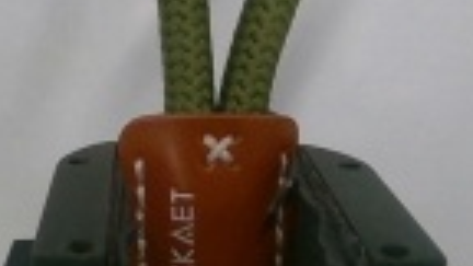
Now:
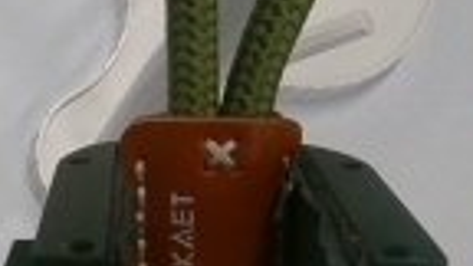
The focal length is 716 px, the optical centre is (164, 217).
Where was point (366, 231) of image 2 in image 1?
on the gripper
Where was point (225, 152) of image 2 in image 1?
moved
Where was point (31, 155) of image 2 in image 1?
out of view
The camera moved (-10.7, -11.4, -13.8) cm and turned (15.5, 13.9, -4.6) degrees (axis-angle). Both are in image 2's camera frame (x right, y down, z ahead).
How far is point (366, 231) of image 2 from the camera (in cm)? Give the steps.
Match in image 1: it moves with the camera, so can't triangulate
Depth by eye ~ 8.3 cm
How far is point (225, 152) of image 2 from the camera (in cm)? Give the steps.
Match in image 1: it moved, so can't triangulate
Depth by eye ~ 9.9 cm
